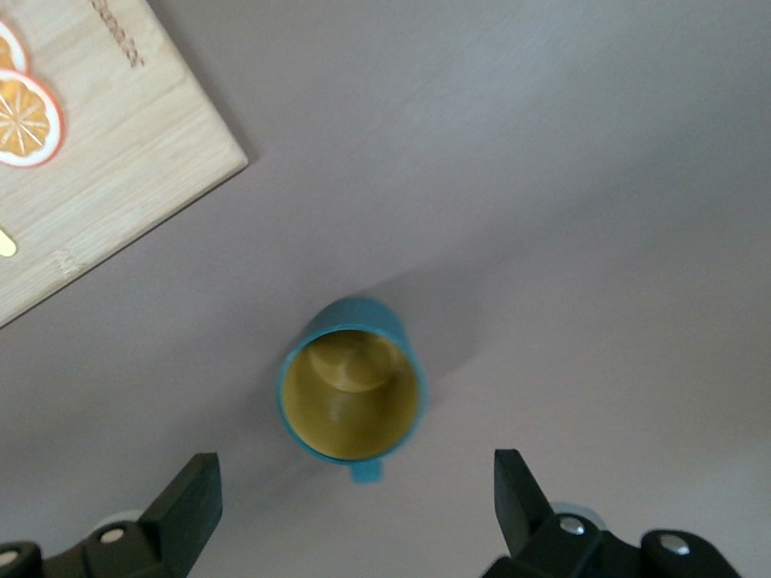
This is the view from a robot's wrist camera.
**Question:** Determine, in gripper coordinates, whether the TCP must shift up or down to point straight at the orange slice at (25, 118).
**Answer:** Up.

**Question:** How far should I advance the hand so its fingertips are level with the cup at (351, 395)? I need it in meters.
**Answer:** 0.174 metres.

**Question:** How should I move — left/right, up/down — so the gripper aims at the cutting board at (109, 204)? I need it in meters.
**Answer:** Left 0.176 metres, up 0.100 metres.

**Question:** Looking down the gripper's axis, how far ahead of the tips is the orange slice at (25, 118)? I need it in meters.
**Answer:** 0.156 metres.

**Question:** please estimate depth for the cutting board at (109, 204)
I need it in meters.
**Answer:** 0.311 metres.

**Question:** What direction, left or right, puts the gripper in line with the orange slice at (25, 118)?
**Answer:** Left.

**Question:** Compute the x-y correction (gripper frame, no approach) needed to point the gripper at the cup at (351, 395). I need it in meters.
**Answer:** Left 0.015 metres, down 0.037 metres.

